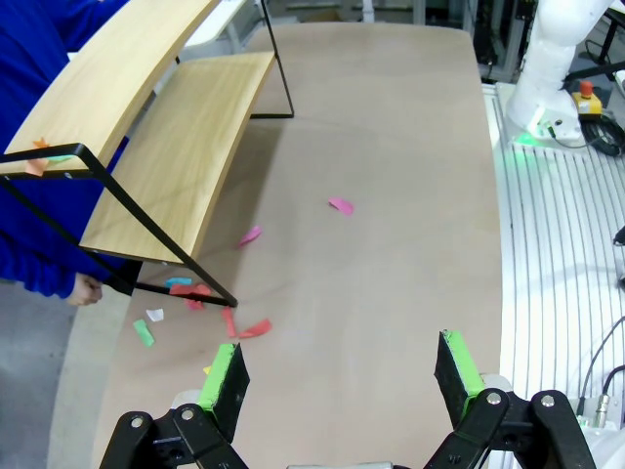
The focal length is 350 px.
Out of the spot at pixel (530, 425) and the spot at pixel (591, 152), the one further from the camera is the spot at pixel (591, 152).
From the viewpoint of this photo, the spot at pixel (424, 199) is 56.5 cm away.
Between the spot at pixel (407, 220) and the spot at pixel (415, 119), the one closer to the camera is the spot at pixel (407, 220).
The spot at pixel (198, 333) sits 51.5 cm from the camera.
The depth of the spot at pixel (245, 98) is 50.6 cm.
